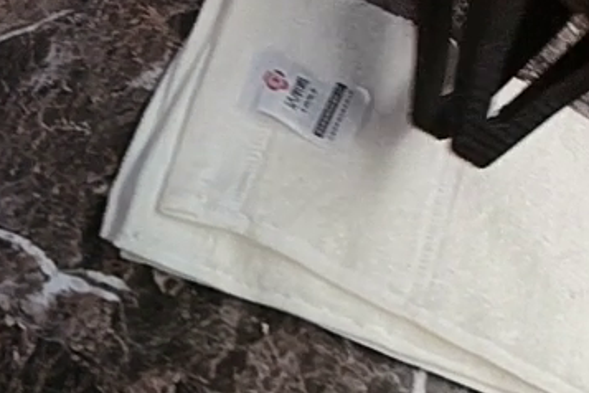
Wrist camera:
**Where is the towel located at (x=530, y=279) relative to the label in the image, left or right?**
Right

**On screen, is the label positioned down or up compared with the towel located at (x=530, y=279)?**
Up

